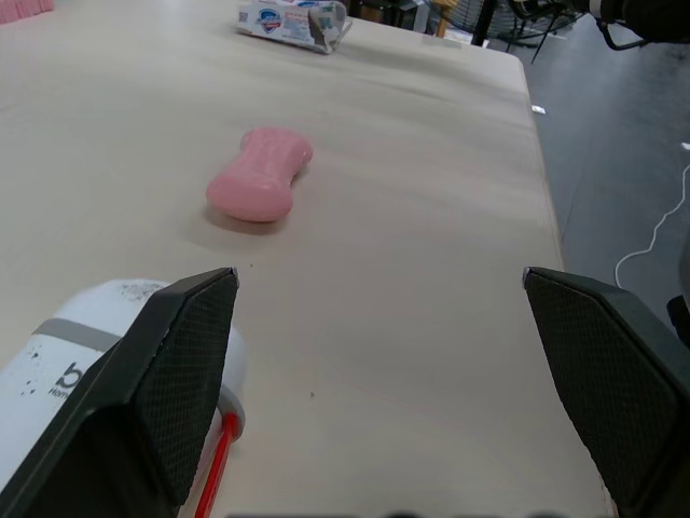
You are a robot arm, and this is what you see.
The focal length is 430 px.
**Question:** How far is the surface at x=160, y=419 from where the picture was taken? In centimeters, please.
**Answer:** 6

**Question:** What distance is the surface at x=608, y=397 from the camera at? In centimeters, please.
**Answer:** 7

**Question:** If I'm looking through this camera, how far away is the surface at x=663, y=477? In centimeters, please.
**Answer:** 6

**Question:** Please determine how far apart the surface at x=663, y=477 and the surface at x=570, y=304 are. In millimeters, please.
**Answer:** 32

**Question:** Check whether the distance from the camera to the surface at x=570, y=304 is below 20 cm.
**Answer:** Yes

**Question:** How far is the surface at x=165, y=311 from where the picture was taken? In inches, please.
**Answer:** 3

